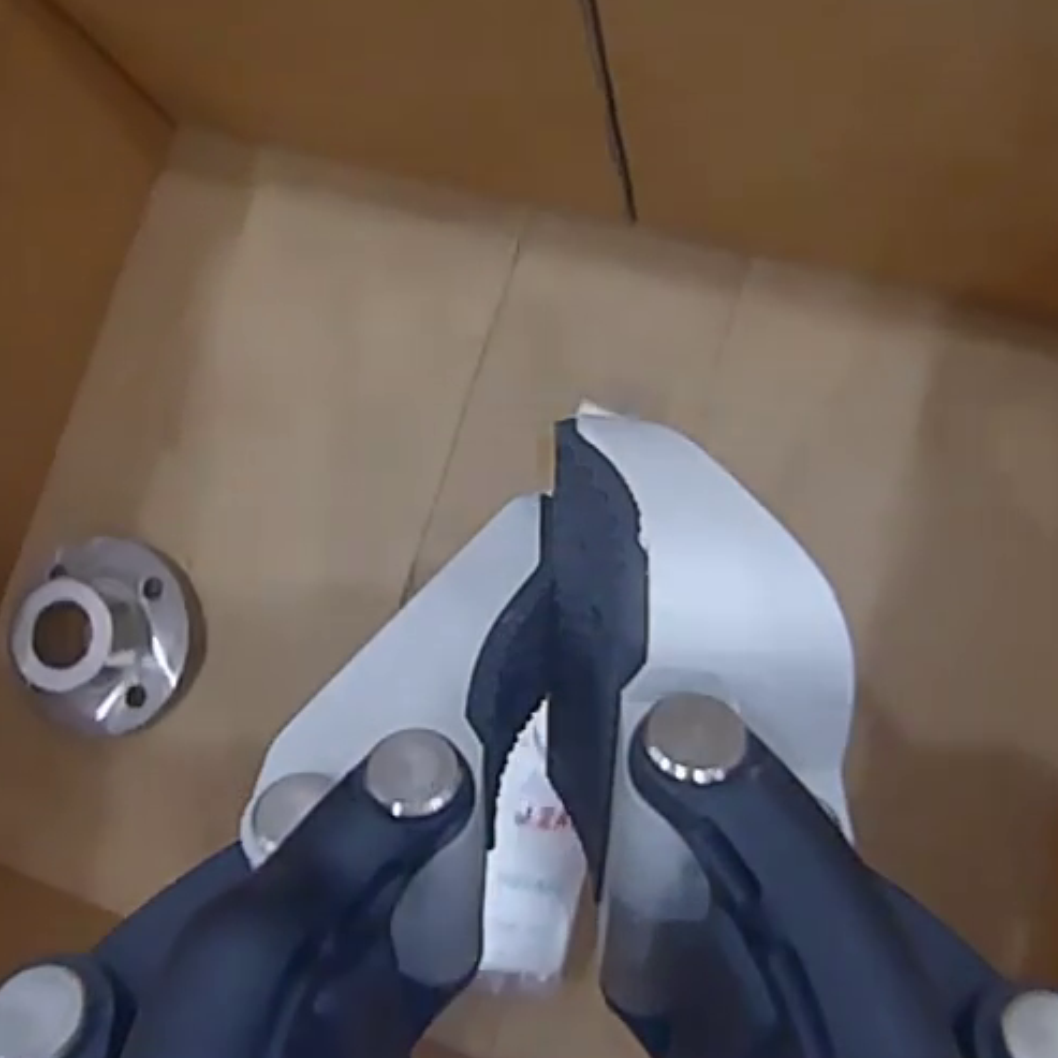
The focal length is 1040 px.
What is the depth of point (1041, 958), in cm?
23.6
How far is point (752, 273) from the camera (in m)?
0.280
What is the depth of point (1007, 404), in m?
0.264
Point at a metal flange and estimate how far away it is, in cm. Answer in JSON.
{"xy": [99, 636], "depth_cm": 27.1}
